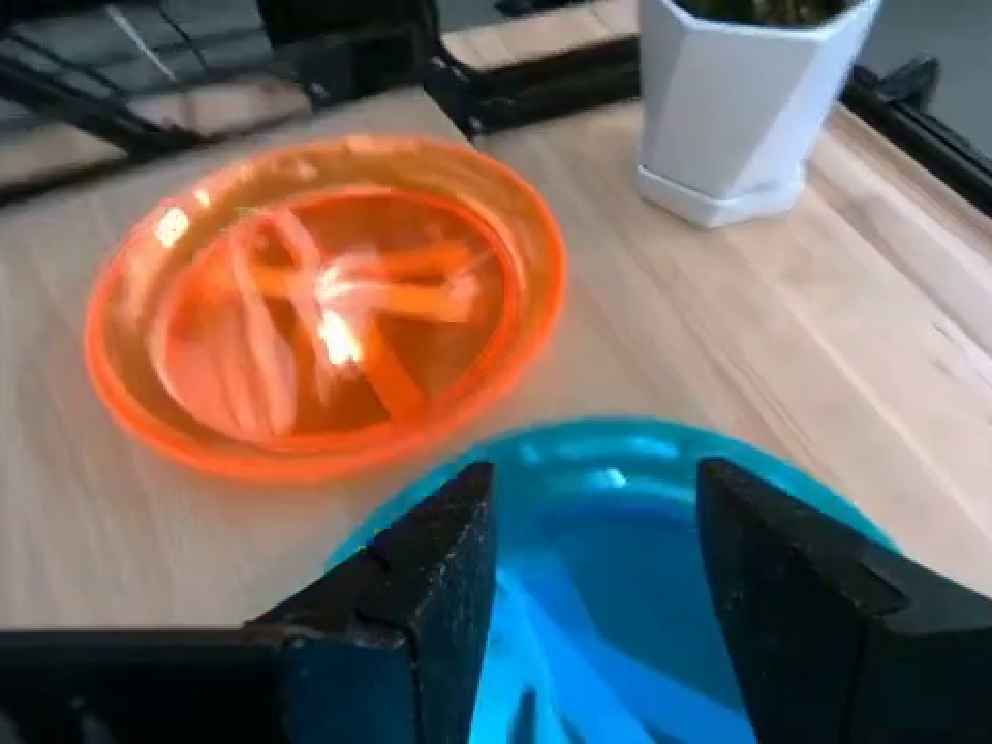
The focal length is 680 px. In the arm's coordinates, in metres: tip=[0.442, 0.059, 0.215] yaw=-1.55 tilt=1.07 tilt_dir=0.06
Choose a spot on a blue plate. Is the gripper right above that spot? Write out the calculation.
Blue plate: at (608, 658)
Spot straight below the gripper: (600, 640)
Error right in the picture ≈ 0.001 m
Error up in the picture ≈ -0.003 m
Picture right, in the arm's axes = (cos(yaw), sin(yaw)) = (cos(-1.55), sin(-1.55)) = (0.021, -1.000)
Picture up, in the arm's axes = (-sin(yaw), cos(yaw)) = (1.000, 0.021)
Move = error right · picture right + error up · picture up = 0.001 · (0.021, -1.000) + (-0.003) · (1.000, 0.021) = (-0.003, -0.001) m
Target = tip + move = (0.442, 0.059) + (-0.003, -0.001) = (0.439, 0.058) m
Distance to move = √((-0.003)² + (-0.001)²) = 0.003 m
Lined up (within 0.02 m)? 0.003 < 0.02, so yes
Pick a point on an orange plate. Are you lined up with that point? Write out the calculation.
Orange plate: at (323, 311)
Spot straight below the gripper: (600, 640)
Error right in the picture ≈ -0.090 m
Error up in the picture ≈ 0.112 m
Picture right, in the arm's axes = (cos(yaw), sin(yaw)) = (cos(-1.55), sin(-1.55)) = (0.021, -1.000)
Picture up, in the arm's axes = (-sin(yaw), cos(yaw)) = (1.000, 0.021)
Move = error right · picture right + error up · picture up = -0.090 · (0.021, -1.000) + 0.112 · (1.000, 0.021) = (0.110, 0.092) m
Target = tip + move = (0.442, 0.059) + (0.110, 0.092) = (0.552, 0.151) m
Distance to move = √(0.110² + 0.092²) = 0.143 m
Lined up (within 0.02 m)? 0.143 ≥ 0.02, so no
